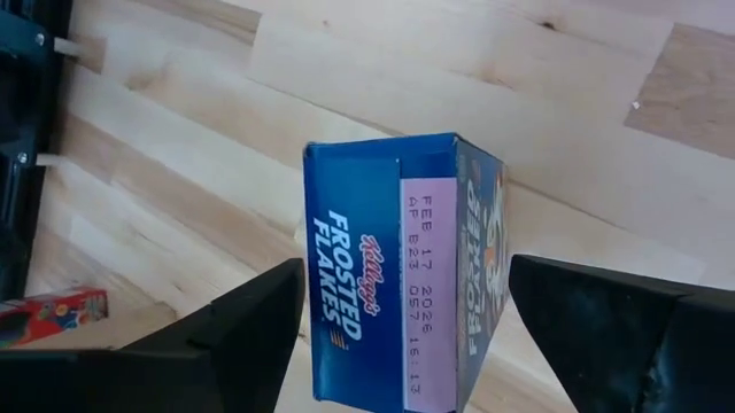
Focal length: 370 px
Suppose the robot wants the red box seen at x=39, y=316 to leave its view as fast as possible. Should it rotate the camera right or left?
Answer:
Right
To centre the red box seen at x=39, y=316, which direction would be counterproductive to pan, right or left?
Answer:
Right
